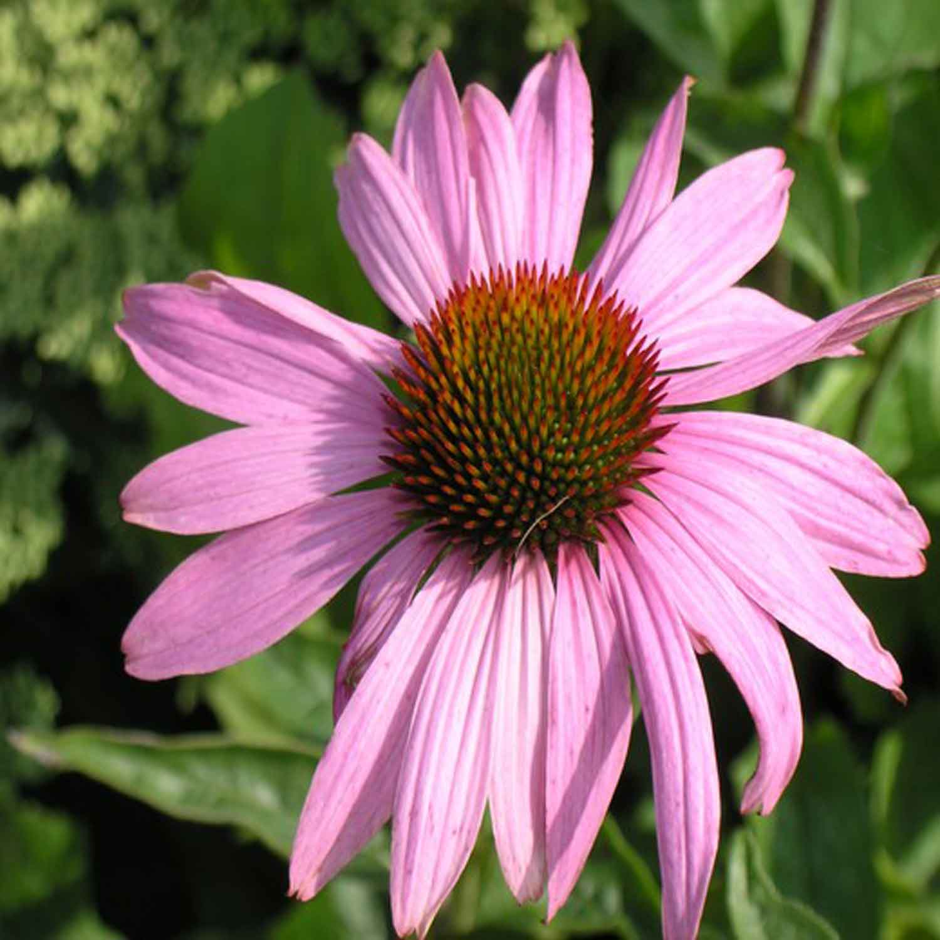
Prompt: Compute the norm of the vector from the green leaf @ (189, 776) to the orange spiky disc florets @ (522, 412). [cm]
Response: 7.3 centimeters

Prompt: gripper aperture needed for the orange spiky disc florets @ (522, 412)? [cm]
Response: 3.1 centimeters

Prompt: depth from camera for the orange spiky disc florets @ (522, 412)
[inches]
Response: 9.8 inches

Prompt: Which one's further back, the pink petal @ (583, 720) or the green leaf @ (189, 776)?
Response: The green leaf

